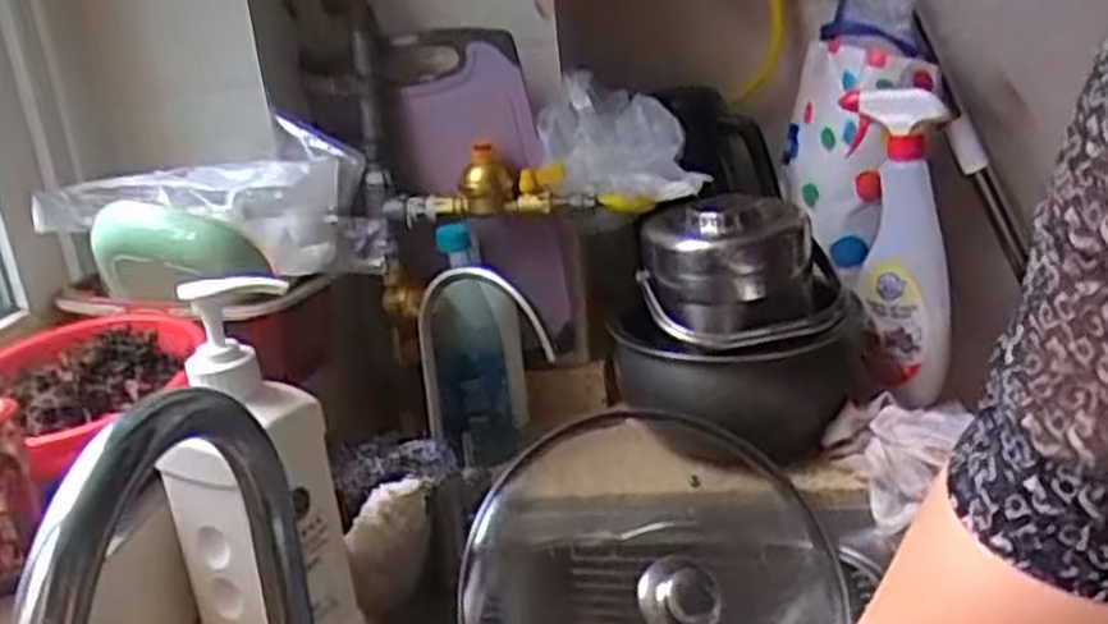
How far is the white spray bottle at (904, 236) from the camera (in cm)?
94.3
